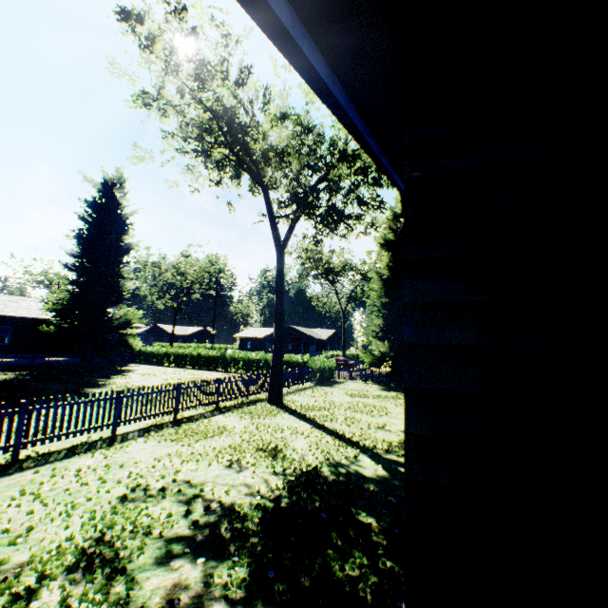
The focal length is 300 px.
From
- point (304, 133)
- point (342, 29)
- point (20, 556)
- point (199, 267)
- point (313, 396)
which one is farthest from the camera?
point (199, 267)

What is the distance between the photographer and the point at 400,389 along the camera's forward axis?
23.5m

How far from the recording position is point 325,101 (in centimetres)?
204

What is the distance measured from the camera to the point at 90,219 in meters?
31.1

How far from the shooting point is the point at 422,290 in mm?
1690

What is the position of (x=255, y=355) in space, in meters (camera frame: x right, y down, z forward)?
(-4.95, 5.24, 30.75)

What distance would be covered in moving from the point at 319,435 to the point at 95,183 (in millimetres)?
33922

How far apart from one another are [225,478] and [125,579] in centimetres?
310

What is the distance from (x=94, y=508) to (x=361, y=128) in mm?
7291

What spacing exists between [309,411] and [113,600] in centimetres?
1114

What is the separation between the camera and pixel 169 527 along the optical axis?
5004mm

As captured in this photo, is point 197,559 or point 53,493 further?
point 53,493

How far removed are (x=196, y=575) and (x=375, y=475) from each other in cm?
471

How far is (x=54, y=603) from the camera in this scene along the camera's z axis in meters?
3.50

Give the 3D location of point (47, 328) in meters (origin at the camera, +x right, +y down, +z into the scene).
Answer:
(-23.25, 2.20, 27.61)

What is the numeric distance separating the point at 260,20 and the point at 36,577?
609 centimetres

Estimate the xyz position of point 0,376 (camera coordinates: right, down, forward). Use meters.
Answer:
(-20.78, 4.98, 20.81)

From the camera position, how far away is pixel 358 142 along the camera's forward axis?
2.93 metres

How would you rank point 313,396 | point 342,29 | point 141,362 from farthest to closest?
point 141,362, point 313,396, point 342,29

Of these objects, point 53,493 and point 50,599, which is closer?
point 50,599

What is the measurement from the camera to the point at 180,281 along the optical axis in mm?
57281

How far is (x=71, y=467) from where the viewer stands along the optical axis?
7094 mm

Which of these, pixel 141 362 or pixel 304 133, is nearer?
pixel 304 133
